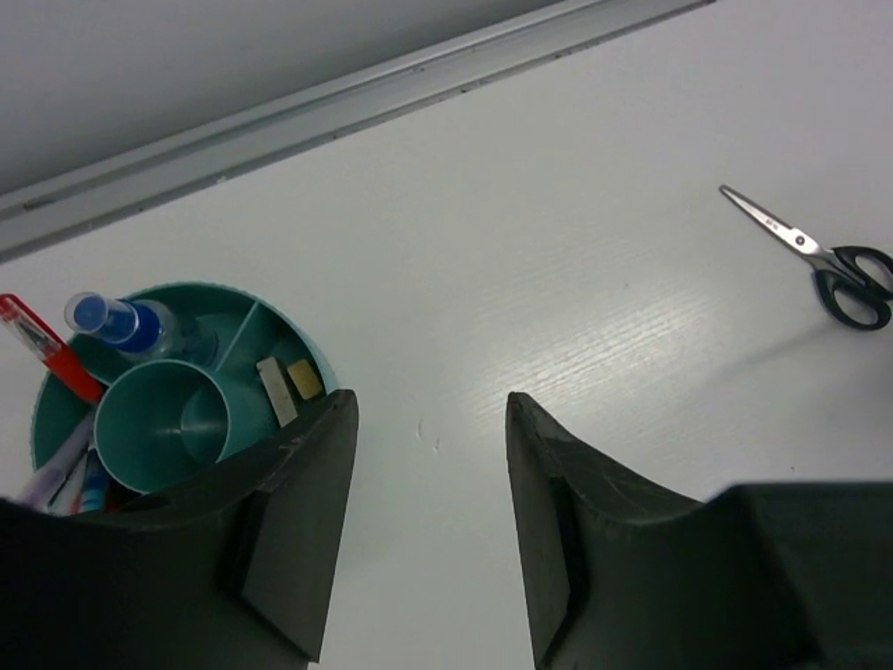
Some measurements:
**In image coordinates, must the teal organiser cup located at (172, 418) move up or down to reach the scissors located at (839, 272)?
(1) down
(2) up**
(2) up

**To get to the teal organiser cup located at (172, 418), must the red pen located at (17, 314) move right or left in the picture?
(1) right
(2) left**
(1) right

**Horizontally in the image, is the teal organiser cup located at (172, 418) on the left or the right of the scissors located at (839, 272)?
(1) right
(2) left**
(2) left

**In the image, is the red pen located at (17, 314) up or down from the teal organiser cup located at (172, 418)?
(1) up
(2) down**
(1) up

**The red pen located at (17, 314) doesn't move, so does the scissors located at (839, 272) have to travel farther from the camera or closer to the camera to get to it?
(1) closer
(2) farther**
(1) closer

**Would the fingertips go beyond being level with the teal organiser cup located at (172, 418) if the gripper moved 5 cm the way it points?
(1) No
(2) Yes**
(1) No

